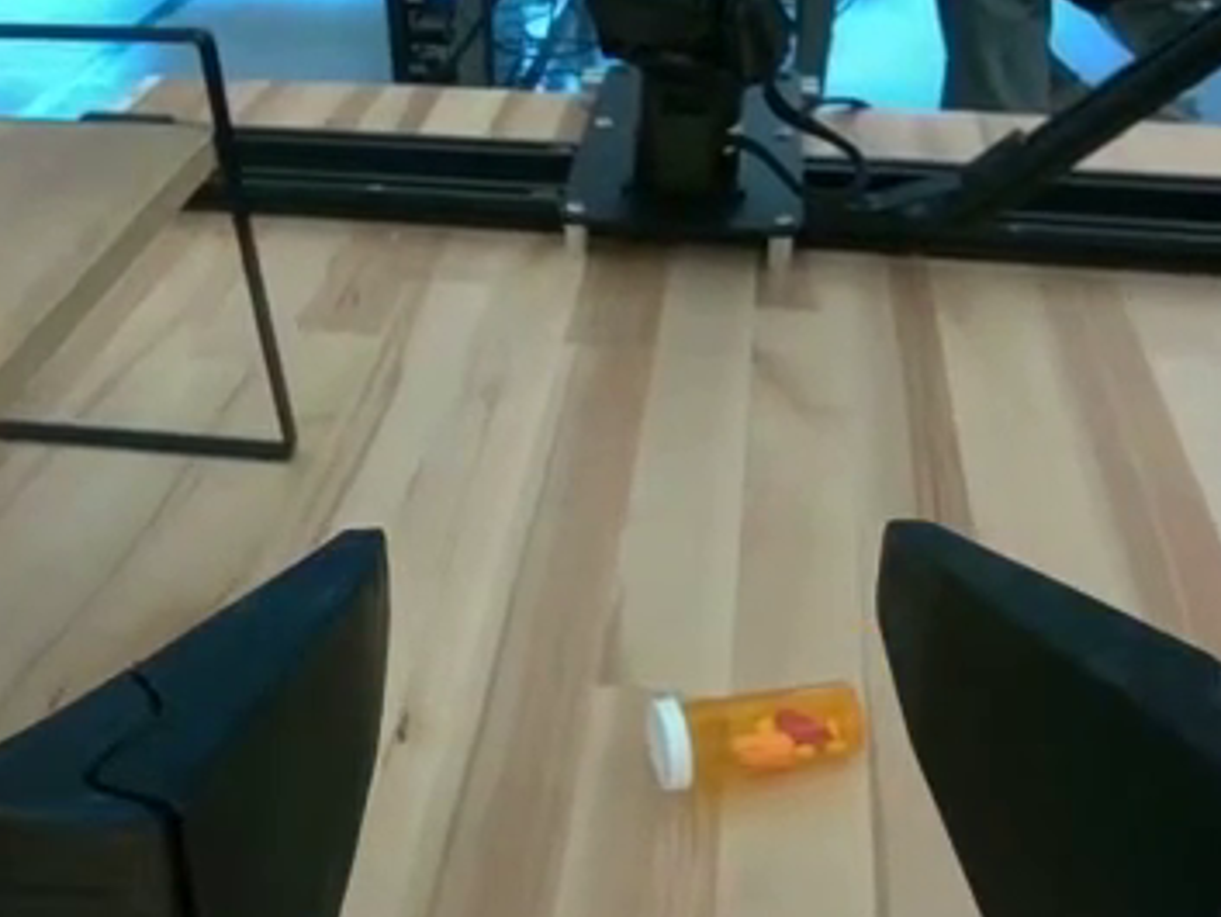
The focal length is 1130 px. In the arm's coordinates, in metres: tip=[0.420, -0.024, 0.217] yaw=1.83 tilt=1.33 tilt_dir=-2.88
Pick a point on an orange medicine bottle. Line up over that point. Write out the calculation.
Orange medicine bottle: at (769, 731)
Spot straight below the gripper: below the image
Offset right in the image ≈ 0.060 m
Offset up in the image ≈ 0.145 m
Image right, in the arm's axes = (cos(yaw), sin(yaw)) = (cos(1.83), sin(1.83)) = (-0.256, 0.967)
Image up, in the arm's axes = (-sin(yaw), cos(yaw)) = (-0.967, -0.256)
Move = offset right × image right + offset up × image up = 0.060 × (-0.256, 0.967) + 0.145 × (-0.967, -0.256) = (-0.156, 0.021) m
New position = tip + move = (0.420, -0.024) + (-0.156, 0.021) = (0.264, -0.003) m
Distance to move = √((-0.156)² + 0.021²) = 0.157 m
Already lined up (within 0.02 m)? 0.157 ≥ 0.02, so no
